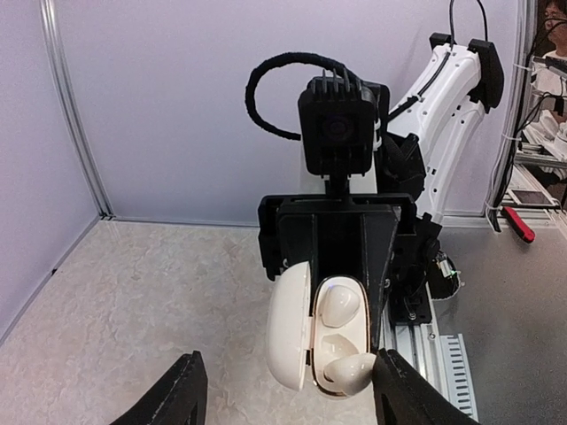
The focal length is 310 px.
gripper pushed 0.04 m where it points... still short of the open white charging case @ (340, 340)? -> No
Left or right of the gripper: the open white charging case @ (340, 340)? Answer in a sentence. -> To line up with the open white charging case @ (340, 340), the gripper must shift right.
